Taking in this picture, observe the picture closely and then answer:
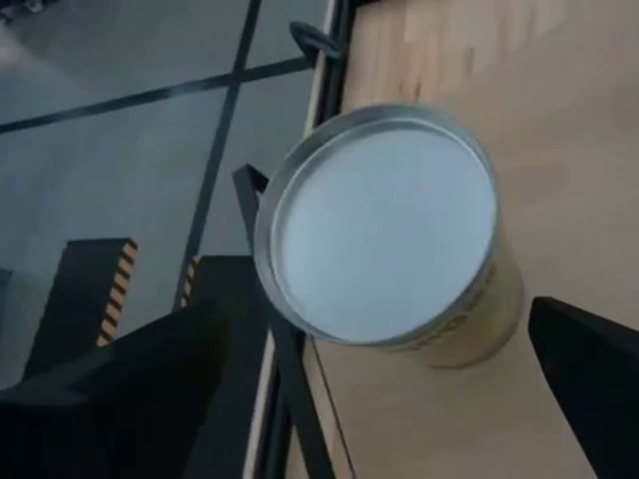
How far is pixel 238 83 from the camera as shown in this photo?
2.062 meters

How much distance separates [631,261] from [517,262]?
1.68 inches

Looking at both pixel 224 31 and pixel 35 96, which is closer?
pixel 224 31

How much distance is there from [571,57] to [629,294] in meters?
0.118

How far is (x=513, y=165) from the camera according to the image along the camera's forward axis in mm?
196

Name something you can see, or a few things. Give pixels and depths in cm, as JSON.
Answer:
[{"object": "can", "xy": [386, 240], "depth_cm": 11.3}]

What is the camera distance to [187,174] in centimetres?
197.5

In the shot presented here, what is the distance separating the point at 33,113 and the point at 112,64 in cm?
71.0

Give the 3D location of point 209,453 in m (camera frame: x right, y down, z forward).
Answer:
(-0.350, 0.685, 1.397)

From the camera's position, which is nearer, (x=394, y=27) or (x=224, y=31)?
(x=394, y=27)

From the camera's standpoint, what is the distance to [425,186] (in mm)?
113

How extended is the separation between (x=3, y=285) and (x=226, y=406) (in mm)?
1650

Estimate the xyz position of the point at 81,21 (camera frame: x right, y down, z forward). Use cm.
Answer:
(-167.1, -153.8, 316.5)

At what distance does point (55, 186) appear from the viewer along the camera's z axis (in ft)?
8.158

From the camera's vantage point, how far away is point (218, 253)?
5.570 ft

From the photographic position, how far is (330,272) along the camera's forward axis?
0.116m

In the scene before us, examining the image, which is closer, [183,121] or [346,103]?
[346,103]

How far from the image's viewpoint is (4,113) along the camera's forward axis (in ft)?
10.544
